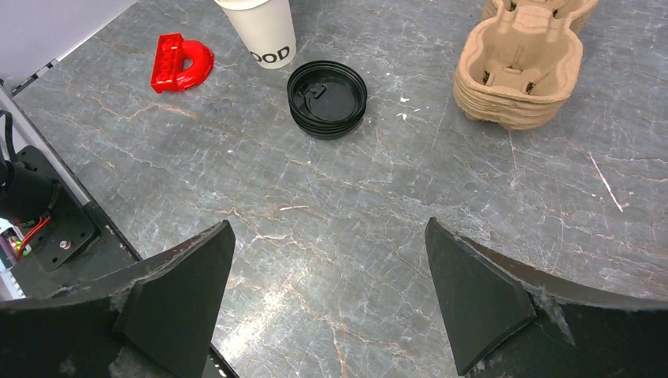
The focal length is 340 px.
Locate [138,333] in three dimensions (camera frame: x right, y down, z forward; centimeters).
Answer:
(-4.4, 3.3, 7.7)

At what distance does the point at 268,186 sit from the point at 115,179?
0.211m

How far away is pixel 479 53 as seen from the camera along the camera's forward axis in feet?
1.121

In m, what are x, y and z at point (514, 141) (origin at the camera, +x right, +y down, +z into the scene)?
(0.205, -0.055, 0.381)

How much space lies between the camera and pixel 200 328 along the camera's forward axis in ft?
0.369

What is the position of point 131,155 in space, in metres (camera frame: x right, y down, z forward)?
(-0.269, -0.047, 0.454)

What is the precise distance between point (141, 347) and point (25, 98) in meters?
0.655

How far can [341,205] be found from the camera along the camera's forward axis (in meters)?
0.381

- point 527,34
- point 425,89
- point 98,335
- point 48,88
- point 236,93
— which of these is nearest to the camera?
point 98,335

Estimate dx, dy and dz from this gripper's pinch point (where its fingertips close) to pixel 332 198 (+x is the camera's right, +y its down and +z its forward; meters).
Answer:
(0.002, -0.008, 0.238)

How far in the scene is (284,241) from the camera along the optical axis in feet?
1.231

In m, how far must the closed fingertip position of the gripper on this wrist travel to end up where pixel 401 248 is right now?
0.221

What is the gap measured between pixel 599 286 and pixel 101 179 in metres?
0.579

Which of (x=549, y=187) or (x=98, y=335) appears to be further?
(x=549, y=187)

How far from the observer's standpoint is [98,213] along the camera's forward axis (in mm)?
424

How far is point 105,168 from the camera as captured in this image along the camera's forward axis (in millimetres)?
453

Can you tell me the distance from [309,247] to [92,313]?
1.013 feet

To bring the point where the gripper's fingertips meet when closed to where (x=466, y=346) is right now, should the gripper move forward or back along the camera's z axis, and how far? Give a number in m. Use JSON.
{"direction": "back", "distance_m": 0.045}

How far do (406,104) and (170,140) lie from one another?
1.029ft

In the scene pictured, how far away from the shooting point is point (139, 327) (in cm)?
7.7

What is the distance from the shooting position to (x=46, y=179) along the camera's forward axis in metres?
0.424

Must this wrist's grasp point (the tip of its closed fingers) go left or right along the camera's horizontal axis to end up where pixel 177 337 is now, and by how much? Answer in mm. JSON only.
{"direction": "left", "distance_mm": 42}

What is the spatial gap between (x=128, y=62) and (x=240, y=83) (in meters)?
0.205

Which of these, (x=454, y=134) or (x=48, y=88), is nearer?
(x=454, y=134)

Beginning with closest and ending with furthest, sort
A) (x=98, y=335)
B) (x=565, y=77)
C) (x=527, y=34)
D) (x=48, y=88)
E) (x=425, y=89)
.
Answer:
(x=98, y=335) → (x=565, y=77) → (x=527, y=34) → (x=425, y=89) → (x=48, y=88)

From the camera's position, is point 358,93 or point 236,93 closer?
point 358,93

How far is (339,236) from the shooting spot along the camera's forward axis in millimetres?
368
